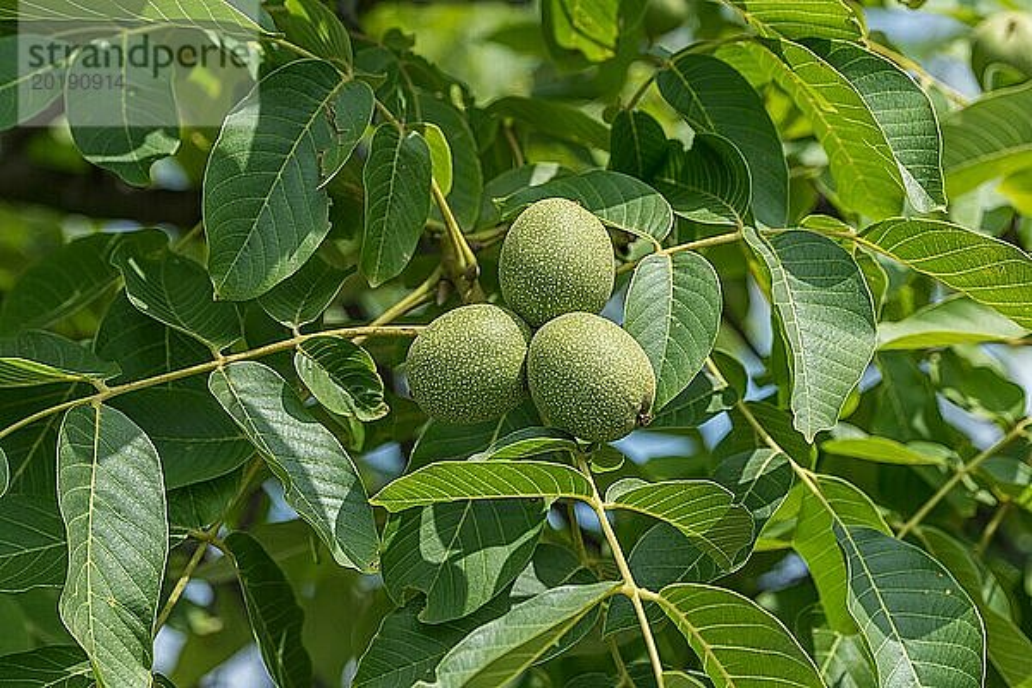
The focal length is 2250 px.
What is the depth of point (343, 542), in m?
0.786
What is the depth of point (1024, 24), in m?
1.099
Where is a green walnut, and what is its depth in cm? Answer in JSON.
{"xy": [556, 262], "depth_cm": 81.1}
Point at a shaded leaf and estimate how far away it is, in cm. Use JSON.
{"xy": [277, 174], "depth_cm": 83.9}
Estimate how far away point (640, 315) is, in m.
0.818
